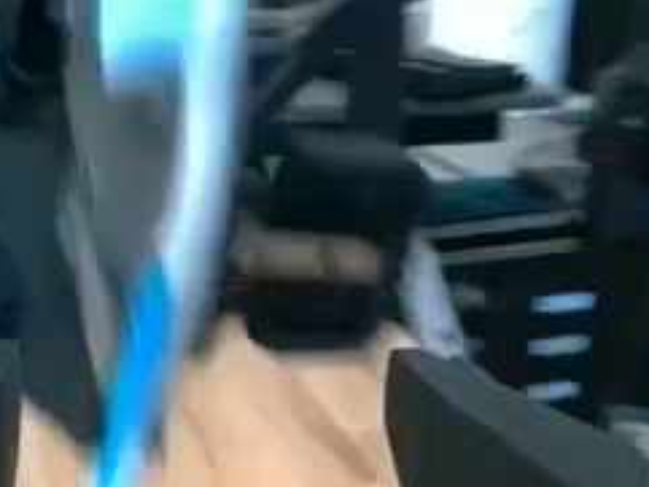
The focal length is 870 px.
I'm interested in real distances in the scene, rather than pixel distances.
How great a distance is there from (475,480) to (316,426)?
0.467 m

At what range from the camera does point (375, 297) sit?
25.6 cm

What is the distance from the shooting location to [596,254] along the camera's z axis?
817 millimetres

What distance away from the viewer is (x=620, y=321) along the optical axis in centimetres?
84.6

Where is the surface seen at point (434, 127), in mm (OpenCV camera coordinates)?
(133, -149, 1171)

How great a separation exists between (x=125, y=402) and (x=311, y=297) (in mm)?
111

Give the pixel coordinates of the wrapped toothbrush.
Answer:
[133,141]

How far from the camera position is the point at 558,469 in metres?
0.079

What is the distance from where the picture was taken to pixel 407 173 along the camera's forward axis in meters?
0.246

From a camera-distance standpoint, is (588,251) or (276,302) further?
(588,251)

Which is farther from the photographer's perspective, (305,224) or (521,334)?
(521,334)

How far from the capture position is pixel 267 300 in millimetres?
247

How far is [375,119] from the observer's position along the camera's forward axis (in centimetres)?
63.8

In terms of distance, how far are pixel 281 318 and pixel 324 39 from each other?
1.301 feet

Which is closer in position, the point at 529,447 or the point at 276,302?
the point at 529,447

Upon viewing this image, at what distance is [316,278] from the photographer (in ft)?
0.816

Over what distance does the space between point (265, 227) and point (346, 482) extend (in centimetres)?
28.9

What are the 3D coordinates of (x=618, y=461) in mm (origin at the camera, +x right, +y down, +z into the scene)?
(24, 19, 82)
